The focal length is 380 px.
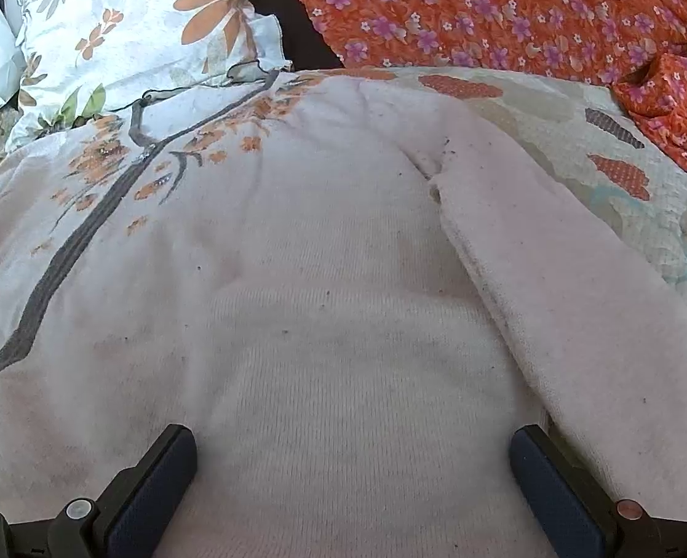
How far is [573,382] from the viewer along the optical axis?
0.10 meters

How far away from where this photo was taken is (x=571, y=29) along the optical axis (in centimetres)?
37.2

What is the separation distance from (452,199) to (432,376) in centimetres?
8.8

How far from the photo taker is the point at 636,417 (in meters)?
0.09

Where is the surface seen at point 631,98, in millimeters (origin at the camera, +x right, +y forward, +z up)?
(379, 357, 256)

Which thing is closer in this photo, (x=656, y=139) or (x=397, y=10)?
(x=656, y=139)

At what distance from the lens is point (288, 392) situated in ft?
0.37

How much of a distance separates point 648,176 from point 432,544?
331 millimetres

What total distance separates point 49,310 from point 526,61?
58.3 centimetres

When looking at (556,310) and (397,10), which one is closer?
(556,310)

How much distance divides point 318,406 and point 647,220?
0.25 meters

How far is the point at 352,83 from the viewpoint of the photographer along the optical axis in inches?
13.36

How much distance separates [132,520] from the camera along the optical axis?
0.06 meters

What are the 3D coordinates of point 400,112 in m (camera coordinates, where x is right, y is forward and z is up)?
(0.043, 0.276, 0.132)

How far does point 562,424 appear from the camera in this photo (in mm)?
94

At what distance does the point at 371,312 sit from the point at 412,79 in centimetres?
32.5

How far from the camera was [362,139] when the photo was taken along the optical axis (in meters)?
0.24

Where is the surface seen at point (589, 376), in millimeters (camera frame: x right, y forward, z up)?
(78, 99, -29)

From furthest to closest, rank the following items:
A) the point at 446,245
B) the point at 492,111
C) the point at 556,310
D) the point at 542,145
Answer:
1. the point at 492,111
2. the point at 542,145
3. the point at 446,245
4. the point at 556,310

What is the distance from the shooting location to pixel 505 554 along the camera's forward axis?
73 mm

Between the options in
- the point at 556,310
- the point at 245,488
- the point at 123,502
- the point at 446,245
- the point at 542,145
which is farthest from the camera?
the point at 542,145

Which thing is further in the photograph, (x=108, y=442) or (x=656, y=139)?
(x=656, y=139)

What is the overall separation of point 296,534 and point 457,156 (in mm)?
197
